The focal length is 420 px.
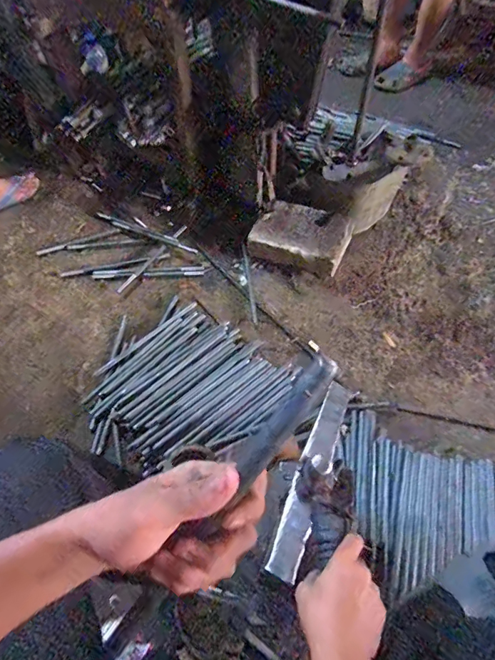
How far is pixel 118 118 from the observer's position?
1.301 metres

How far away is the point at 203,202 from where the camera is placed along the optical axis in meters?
1.416

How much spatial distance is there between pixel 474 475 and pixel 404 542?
246mm

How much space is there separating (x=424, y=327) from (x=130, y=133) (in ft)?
3.566

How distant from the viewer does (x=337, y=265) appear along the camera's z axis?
126.1 cm

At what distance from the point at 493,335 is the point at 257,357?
0.710m

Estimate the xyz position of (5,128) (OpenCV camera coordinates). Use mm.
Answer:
(-813, -677, 1395)

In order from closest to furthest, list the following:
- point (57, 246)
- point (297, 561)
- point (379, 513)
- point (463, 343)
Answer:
point (297, 561) < point (379, 513) < point (463, 343) < point (57, 246)

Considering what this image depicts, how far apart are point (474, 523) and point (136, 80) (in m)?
1.463

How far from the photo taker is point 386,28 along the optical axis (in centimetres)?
178.8

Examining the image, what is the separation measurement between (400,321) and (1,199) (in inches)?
55.99

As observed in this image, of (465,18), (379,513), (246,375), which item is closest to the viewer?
(379,513)

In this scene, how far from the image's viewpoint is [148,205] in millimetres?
1466

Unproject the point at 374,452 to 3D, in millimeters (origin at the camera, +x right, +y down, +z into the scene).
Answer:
(290, 279, 946)

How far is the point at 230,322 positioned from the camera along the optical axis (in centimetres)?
115.9

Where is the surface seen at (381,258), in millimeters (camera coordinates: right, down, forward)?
(436, -234, 1356)

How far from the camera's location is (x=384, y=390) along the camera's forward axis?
42.80 inches

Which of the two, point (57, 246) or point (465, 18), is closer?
point (57, 246)

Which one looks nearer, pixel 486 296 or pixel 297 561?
pixel 297 561

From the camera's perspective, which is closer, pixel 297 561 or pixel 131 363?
pixel 297 561

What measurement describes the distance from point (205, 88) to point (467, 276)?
39.38 inches

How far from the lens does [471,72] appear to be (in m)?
1.853

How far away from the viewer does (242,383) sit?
1049mm
